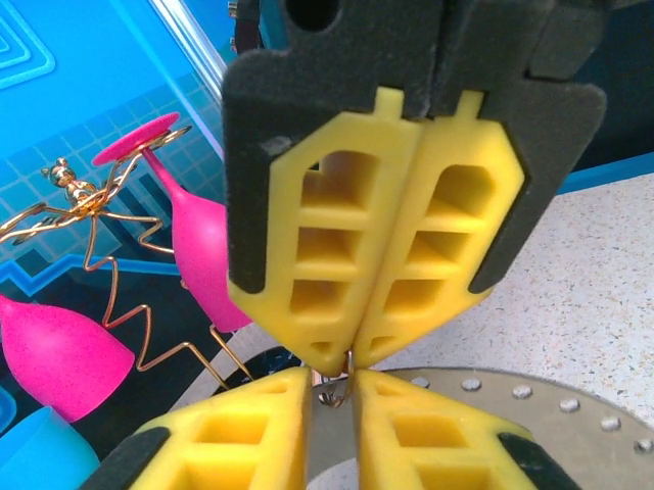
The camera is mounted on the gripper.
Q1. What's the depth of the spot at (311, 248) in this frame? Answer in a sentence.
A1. The estimated depth of the spot at (311, 248) from the camera is 6.5 cm.

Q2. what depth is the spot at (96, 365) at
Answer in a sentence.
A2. The camera's distance to the spot at (96, 365) comes out to 36.2 cm.

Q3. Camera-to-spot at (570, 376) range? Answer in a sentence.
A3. Along the camera's viewing axis, the spot at (570, 376) is 29.0 cm out.

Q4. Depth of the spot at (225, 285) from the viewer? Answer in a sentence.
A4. Seen from the camera, the spot at (225, 285) lies at a depth of 31.3 cm.

